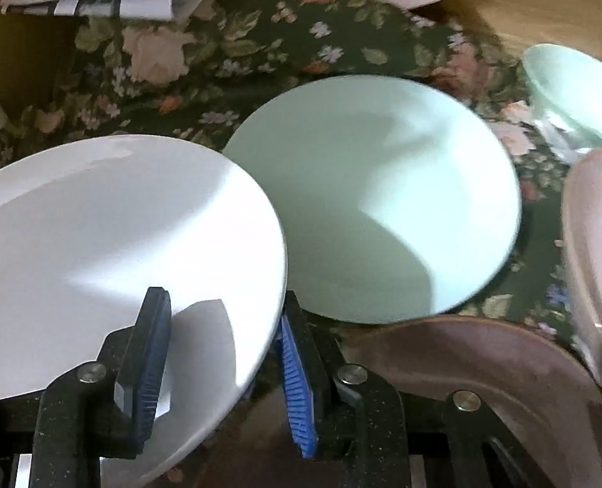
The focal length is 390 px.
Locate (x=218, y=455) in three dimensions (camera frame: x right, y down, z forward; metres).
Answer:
(-0.030, 0.089, 0.142)

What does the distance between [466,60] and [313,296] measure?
0.677 ft

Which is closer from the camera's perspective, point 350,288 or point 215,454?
point 215,454

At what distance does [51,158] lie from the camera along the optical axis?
0.525ft

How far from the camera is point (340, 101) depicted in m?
0.264

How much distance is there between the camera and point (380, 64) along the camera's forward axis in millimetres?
246

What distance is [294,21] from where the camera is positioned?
0.221m

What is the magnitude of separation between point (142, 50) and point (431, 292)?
25.1cm

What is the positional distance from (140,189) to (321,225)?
4.18 inches

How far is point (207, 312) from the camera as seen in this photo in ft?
0.382

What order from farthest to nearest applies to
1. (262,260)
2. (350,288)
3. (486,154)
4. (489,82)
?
(489,82)
(486,154)
(350,288)
(262,260)

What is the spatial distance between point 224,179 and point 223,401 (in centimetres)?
8.2

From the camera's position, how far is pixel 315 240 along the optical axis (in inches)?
8.44

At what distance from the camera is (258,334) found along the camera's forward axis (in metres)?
0.105

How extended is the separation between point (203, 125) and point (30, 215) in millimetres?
153

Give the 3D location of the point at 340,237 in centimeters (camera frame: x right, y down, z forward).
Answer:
(2.2, -0.3, 21.4)

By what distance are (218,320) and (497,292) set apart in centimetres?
14.9

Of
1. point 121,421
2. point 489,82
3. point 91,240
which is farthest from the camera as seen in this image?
point 489,82

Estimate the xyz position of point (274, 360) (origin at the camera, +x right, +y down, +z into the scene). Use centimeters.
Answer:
(-1.1, 5.4, 17.3)

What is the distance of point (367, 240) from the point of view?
8.35 inches

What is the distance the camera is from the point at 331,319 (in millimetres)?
185

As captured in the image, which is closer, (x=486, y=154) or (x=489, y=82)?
(x=486, y=154)
